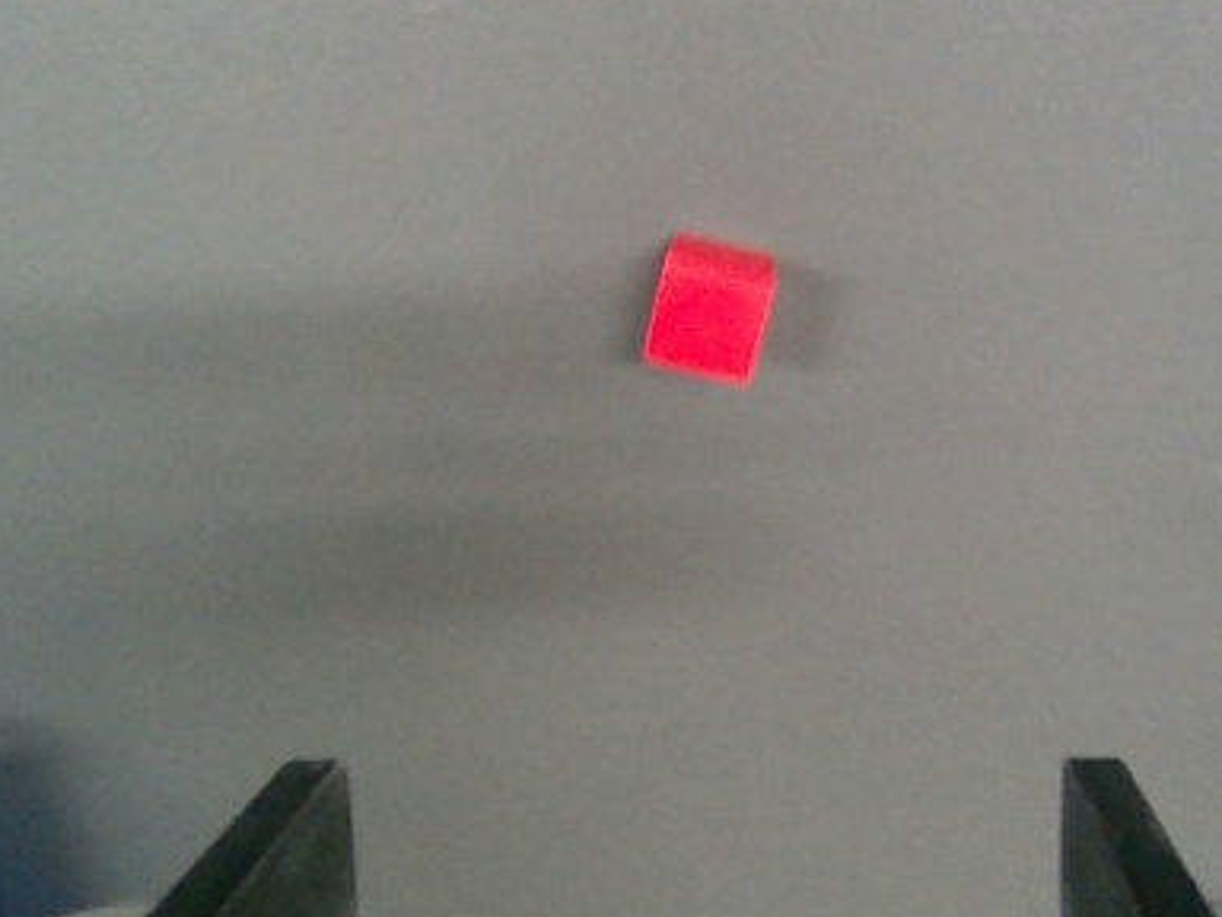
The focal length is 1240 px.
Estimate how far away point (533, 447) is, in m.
0.441
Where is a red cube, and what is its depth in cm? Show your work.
Position in the image: (714, 294)
Endpoints: (695, 373), (727, 246)
Span in pixels = sqrt((727 - 695)^2 + (373 - 246)^2) = 131 px
True span ≈ 4.4 cm
Distance from the camera = focal length * true span / span in pixels = 1240 * 4.4 / 131 = 41.6 cm
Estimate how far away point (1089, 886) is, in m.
0.135
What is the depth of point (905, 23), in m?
0.400
